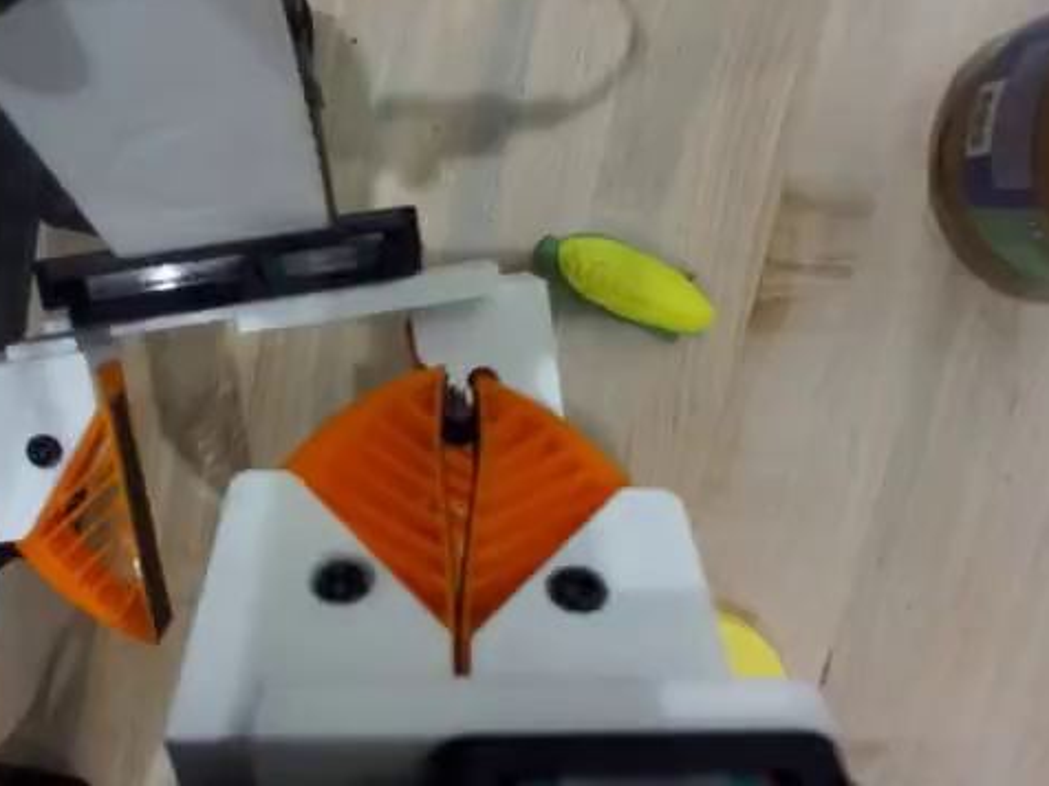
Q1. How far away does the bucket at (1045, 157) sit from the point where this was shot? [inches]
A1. 12.8 inches

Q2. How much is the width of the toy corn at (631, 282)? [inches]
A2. 1.4 inches

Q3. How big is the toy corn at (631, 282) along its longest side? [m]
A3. 0.094 metres

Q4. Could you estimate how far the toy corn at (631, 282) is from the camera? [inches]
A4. 14.9 inches

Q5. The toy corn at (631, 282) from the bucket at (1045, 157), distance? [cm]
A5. 17.0 centimetres

